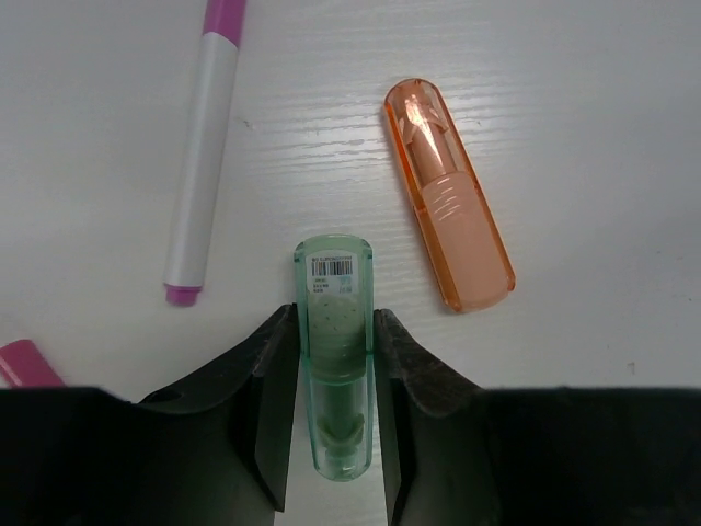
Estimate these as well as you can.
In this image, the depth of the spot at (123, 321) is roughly 15.1 cm.
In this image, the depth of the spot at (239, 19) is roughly 14.8 cm.
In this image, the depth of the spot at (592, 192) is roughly 16.4 cm.
